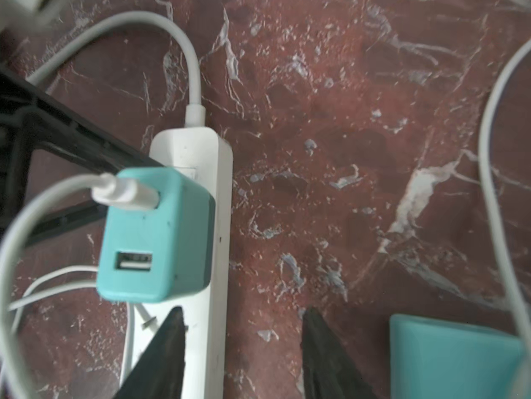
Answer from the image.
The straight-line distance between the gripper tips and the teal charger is four centimetres.
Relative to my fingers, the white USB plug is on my left.
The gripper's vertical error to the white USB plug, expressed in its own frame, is four centimetres up.
